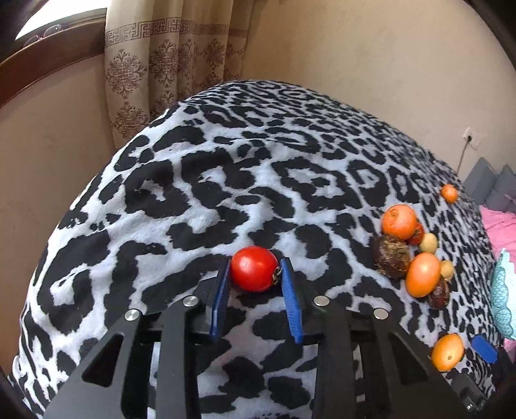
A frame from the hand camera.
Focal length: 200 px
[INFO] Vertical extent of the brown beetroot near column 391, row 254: 25 millimetres.
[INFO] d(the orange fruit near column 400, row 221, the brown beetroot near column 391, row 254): 39 millimetres.
